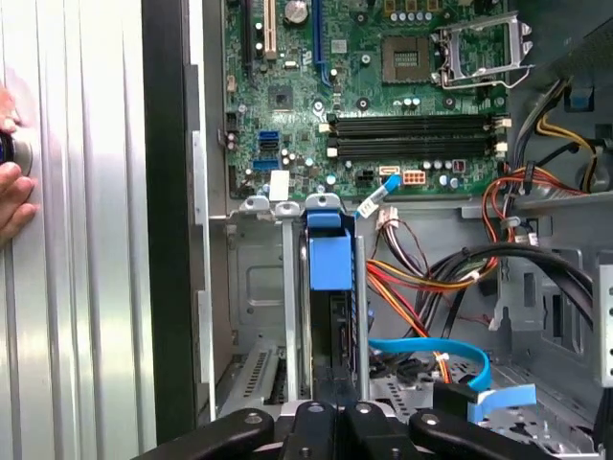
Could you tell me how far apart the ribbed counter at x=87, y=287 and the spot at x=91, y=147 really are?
Going straight from the ribbed counter at x=87, y=287 to the spot at x=91, y=147 covers 132mm.

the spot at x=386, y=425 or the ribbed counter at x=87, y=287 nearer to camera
Measured from the camera, the closer of the spot at x=386, y=425 and the ribbed counter at x=87, y=287 is the spot at x=386, y=425.

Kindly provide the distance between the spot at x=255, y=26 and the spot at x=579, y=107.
The distance of the spot at x=255, y=26 from the spot at x=579, y=107 is about 296mm.

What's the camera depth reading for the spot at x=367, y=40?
The camera sees the spot at x=367, y=40 at a depth of 326mm.

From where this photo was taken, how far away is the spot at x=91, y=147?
From the viewpoint of this photo, the spot at x=91, y=147 is 350mm away.

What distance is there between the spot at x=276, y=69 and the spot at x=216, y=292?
From the spot at x=276, y=69 to the spot at x=216, y=292 it is 196mm.

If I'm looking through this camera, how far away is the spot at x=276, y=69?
The spot at x=276, y=69 sits 327mm from the camera.

